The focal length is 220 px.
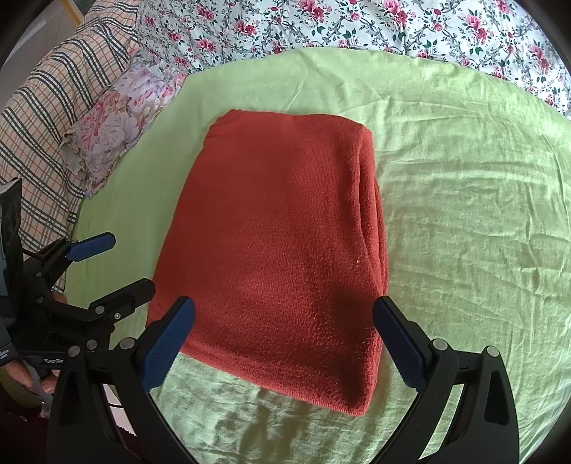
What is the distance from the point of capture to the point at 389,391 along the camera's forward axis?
120mm

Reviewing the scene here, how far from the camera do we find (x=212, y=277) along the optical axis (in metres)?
0.19

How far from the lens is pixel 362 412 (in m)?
0.10

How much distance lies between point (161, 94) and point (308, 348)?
26.70 inches

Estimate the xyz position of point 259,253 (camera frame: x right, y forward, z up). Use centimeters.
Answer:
(-1.9, 18.0, -1.5)

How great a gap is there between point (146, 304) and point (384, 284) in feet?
0.91

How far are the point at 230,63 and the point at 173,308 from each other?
520 mm

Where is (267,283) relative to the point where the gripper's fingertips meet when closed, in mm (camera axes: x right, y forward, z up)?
(-14, 39, -1)

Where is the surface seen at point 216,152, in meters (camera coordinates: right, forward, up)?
(-0.084, 0.254, 0.105)

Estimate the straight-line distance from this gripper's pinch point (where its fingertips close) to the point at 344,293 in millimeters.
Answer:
42

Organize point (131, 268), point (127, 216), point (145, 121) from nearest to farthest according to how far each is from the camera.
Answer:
1. point (131, 268)
2. point (127, 216)
3. point (145, 121)

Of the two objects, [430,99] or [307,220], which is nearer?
[307,220]

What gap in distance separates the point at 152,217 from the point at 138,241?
1.81 inches

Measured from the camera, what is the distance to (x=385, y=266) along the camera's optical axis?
0.537 ft

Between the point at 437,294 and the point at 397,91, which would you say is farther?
the point at 397,91

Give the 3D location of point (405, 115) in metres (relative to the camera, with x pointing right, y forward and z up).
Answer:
(0.157, 0.220, 0.155)

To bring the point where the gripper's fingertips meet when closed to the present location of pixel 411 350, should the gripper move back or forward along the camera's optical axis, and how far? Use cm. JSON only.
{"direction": "back", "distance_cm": 6.2}

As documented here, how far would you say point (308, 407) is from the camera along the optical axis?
13.9 centimetres

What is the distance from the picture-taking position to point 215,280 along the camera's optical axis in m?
0.18

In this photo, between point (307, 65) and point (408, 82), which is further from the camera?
point (307, 65)

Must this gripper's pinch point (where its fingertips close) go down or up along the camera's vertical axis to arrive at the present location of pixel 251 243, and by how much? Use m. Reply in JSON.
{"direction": "up", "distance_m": 0.030}

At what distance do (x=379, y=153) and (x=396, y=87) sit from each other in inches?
5.10

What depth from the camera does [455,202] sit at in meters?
0.17

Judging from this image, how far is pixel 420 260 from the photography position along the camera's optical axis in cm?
16.4

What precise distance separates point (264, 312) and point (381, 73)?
36.1 cm

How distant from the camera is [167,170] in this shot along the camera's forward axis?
0.35 meters

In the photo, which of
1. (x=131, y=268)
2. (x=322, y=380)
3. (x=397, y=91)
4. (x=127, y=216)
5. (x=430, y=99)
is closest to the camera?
(x=322, y=380)
